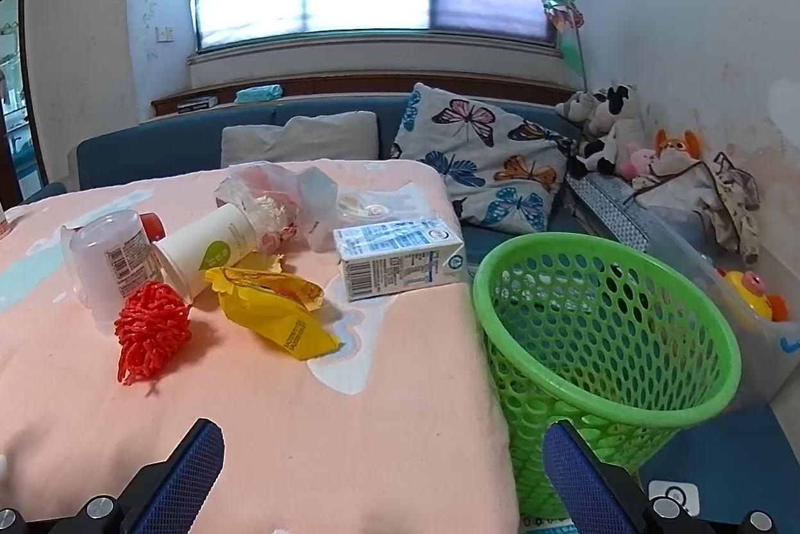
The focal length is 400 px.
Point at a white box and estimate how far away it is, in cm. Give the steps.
Position in the image: (388, 257)
Edges: (341, 265), (464, 243)
Size in pixels = √((464 - 341)² + (265 - 243)²) = 125 px
Physical size ≈ 10.6 cm
Distance = focal length · physical size / size in pixels = 400 · 10.6 / 125 = 33.9 cm
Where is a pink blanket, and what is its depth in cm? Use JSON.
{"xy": [356, 530], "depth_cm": 17.9}
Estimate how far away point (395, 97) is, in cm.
128.7
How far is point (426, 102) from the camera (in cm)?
118.7
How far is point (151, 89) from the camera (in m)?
1.458
